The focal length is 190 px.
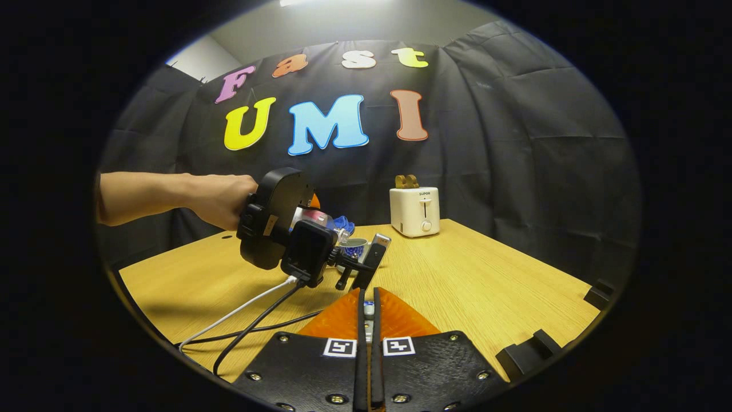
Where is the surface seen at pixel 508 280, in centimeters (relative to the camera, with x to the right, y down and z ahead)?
(23.3, 13.0, 21.4)

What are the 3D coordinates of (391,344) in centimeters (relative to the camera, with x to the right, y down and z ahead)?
(1.1, 6.9, 6.2)

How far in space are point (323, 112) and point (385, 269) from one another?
2.438ft

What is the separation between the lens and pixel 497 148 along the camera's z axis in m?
0.569

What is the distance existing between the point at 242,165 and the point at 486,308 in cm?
98.2

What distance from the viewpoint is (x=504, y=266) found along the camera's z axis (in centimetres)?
26.4

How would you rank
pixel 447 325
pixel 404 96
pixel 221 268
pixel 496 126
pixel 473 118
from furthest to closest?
pixel 404 96
pixel 473 118
pixel 496 126
pixel 221 268
pixel 447 325

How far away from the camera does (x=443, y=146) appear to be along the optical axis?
74.1 centimetres

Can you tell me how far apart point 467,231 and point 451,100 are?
0.710 metres

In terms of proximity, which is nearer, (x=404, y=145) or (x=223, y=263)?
(x=223, y=263)

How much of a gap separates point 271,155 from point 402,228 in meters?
0.642

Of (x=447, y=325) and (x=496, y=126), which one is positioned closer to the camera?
(x=447, y=325)

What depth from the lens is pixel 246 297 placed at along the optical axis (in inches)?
9.23

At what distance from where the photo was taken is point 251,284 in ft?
0.934

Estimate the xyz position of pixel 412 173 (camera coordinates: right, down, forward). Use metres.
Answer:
(0.192, -0.180, 0.749)

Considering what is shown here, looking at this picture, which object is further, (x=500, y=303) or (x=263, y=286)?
(x=263, y=286)

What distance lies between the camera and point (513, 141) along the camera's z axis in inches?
19.81

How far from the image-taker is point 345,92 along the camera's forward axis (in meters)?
0.678

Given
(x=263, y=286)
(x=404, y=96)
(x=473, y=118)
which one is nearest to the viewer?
(x=263, y=286)

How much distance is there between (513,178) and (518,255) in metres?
0.421

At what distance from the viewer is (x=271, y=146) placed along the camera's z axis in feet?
2.276

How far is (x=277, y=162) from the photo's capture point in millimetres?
707

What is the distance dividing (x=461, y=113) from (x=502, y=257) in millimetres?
746
